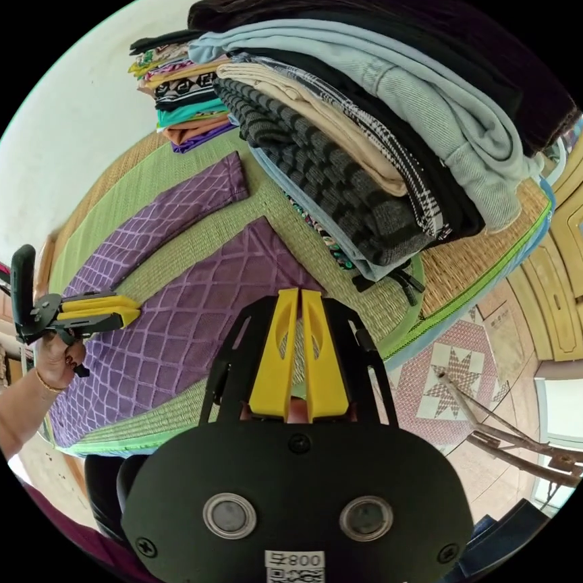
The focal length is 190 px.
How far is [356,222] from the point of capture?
139 millimetres

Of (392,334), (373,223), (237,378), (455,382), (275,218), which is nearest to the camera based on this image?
(237,378)

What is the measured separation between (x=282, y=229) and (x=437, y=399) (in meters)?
0.91

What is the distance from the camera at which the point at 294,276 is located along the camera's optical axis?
0.697ft

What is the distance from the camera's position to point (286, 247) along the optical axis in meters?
0.22

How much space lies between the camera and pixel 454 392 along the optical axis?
0.56 m

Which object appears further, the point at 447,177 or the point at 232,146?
the point at 232,146

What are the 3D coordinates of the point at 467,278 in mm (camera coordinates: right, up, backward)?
(230, 19, -182)

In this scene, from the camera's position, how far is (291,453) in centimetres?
4.0

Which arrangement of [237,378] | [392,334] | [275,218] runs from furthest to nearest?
[275,218] > [392,334] > [237,378]

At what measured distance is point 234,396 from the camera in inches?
2.40

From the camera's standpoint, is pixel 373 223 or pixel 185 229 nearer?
pixel 373 223

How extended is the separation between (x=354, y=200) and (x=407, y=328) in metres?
0.15

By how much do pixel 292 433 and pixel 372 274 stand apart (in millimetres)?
149

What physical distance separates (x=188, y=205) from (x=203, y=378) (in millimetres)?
280

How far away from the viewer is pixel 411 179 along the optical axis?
0.284 ft

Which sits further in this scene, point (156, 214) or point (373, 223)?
point (156, 214)

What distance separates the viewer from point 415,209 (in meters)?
0.10

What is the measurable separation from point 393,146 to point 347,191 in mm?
48

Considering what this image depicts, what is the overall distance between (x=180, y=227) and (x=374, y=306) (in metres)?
0.31

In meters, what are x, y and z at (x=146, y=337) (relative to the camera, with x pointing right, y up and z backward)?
(-0.217, -0.066, -0.231)

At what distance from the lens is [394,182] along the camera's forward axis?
0.11m

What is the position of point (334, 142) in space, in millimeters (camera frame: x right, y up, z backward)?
(31, 113, -116)
